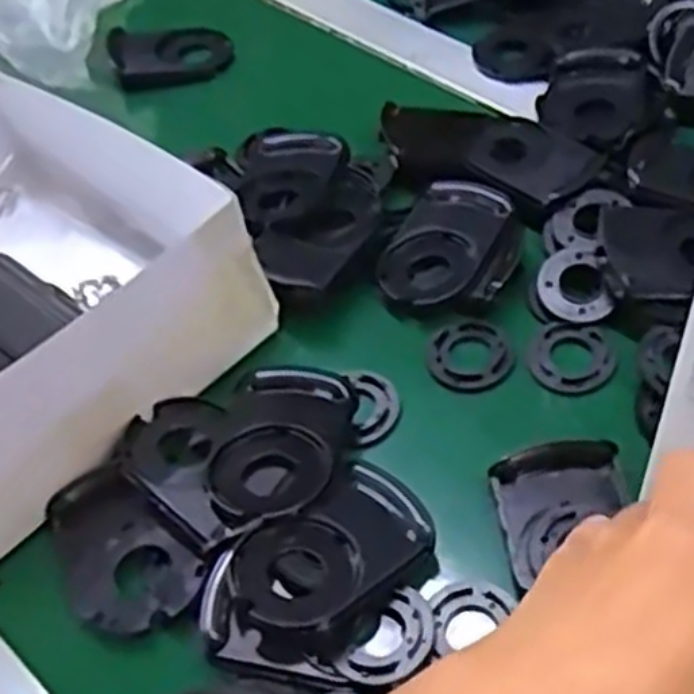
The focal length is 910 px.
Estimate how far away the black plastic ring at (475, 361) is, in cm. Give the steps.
Opposite edges: (426, 357), (514, 357)
Physical size ≈ 4.5 cm
Size in pixels = 514 - 426 = 88 px
Depth = focal length × physical size / size in pixels = 910 × 4.5 / 88 = 46.5 cm
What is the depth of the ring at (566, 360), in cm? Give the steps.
Opposite edges: (527, 360), (616, 360)
Physical size ≈ 4.5 cm
Size in pixels = 616 - 527 = 89 px
Depth = focal length × physical size / size in pixels = 910 × 4.5 / 89 = 46.0 cm
